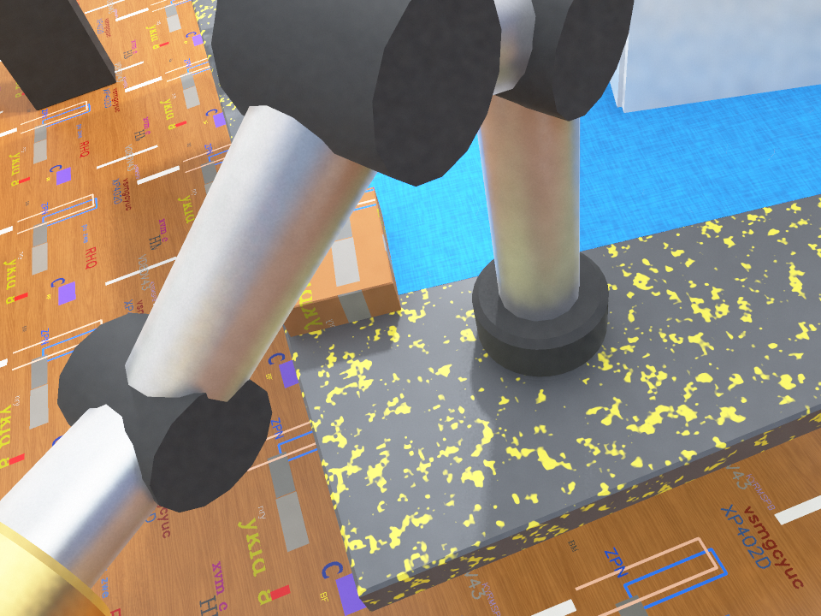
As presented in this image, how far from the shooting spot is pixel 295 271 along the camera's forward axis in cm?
23.4

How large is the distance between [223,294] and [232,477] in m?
0.095

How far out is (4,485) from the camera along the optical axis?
3.810 ft

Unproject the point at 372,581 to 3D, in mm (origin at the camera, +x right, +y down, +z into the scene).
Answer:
(-19, 133, 353)

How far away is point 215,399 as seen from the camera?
0.869 ft

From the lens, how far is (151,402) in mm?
259

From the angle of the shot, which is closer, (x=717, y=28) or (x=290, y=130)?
(x=290, y=130)

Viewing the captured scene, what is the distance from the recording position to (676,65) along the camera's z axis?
19.41 inches

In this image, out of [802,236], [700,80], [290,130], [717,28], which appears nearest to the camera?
[290,130]

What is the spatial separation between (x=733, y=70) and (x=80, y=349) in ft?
1.469

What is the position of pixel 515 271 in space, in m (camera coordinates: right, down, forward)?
(0.052, -0.018, 0.359)

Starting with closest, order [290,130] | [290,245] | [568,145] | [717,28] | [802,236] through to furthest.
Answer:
[290,130] < [290,245] < [568,145] < [802,236] < [717,28]

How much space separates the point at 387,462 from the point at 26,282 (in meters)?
1.304

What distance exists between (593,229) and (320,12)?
0.313m

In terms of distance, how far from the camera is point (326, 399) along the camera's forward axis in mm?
422

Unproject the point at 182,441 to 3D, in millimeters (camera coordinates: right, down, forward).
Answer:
(-82, 48, 260)

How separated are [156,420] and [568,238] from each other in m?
0.199

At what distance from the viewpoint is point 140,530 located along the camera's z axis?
106.9 cm

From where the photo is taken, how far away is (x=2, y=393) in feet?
4.197

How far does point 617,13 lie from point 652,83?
10.39 inches

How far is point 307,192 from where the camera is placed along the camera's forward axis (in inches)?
8.37
